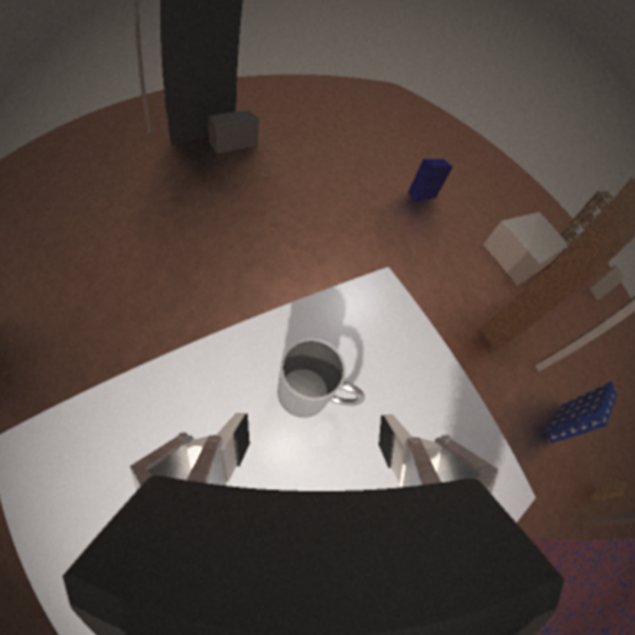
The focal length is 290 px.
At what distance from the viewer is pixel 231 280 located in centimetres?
125.7

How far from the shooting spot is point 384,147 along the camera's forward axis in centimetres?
226.1

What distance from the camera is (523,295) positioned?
1.06 meters

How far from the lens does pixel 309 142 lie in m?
2.08

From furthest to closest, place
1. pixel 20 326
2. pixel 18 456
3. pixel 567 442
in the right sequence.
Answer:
pixel 567 442 > pixel 20 326 > pixel 18 456

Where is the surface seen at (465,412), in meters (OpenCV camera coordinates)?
(0.241, 0.151, 0.411)

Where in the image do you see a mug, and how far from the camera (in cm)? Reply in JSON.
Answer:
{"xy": [313, 378], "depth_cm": 39.9}

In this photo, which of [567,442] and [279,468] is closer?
[279,468]

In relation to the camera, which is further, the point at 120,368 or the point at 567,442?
the point at 567,442

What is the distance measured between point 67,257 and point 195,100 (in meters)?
1.44

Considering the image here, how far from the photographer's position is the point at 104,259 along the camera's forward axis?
1.21 m

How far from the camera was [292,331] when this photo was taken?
0.44m

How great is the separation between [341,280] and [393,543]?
1335mm

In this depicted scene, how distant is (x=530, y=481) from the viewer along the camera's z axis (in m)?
0.97

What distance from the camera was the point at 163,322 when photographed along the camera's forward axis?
1.10m

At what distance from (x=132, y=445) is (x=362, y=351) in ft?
1.20

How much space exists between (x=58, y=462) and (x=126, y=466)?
0.13m

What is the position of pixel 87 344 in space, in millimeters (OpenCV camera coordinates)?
(-1001, 98, 981)
